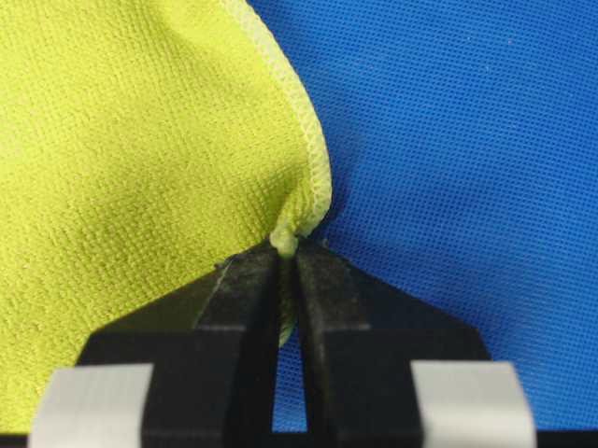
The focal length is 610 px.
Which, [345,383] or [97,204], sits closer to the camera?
[345,383]

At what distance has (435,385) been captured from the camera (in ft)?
0.255

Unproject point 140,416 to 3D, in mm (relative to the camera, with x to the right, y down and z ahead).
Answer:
(-18, 22, 73)

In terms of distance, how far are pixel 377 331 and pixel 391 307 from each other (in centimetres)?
1.1

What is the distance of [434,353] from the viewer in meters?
0.082

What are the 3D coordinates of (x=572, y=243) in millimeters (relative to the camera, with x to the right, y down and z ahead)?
(80, 3, 176)

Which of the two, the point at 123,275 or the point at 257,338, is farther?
the point at 123,275

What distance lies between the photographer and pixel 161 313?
94 mm

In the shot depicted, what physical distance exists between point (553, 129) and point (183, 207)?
0.357ft

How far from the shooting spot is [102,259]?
151mm

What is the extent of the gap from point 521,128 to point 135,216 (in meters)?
0.112

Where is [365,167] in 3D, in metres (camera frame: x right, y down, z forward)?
(0.020, -0.019, 0.173)

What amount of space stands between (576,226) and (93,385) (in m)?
0.148

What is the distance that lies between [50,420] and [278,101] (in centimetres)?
10.9

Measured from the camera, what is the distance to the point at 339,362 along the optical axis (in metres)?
0.083

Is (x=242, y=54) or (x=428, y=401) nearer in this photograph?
(x=428, y=401)

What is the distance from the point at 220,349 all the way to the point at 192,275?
0.246ft

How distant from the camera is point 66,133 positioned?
150mm

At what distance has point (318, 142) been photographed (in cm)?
14.9

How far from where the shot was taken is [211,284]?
0.366ft

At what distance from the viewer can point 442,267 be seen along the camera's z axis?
174 millimetres
